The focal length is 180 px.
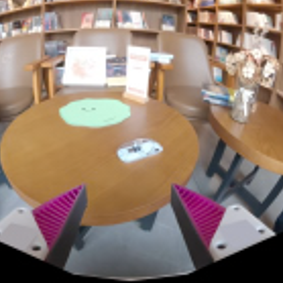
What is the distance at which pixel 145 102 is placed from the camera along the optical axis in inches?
27.82

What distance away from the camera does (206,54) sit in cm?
130.4

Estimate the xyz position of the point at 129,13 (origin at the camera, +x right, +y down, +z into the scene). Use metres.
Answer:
(-0.126, -1.515, 1.720)

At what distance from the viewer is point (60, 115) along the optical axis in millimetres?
567

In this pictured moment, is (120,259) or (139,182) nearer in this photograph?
(139,182)

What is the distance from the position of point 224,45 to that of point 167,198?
11.400 ft

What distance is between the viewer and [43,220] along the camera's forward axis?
3.61 inches

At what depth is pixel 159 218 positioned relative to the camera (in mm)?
850

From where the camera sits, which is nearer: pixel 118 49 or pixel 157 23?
pixel 118 49

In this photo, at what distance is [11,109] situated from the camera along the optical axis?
0.81m

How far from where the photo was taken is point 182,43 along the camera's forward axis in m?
1.25

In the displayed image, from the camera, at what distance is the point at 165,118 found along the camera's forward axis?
0.61 m

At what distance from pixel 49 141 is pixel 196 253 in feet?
1.51

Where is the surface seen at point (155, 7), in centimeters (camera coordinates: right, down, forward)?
(22.4, -178.2, 188.9)

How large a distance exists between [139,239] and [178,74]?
1.16 metres

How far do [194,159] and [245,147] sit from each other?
0.737ft

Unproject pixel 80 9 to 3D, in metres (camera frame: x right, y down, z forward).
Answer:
(-0.781, -1.697, 1.737)

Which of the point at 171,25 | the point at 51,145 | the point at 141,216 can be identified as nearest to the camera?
the point at 141,216

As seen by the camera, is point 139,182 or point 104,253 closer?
point 139,182

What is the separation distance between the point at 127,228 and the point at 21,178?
610 mm

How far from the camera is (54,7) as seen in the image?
1612 millimetres

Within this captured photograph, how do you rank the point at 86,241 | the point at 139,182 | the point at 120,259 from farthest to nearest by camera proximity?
1. the point at 86,241
2. the point at 120,259
3. the point at 139,182

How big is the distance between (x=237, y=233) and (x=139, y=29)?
2.24 m
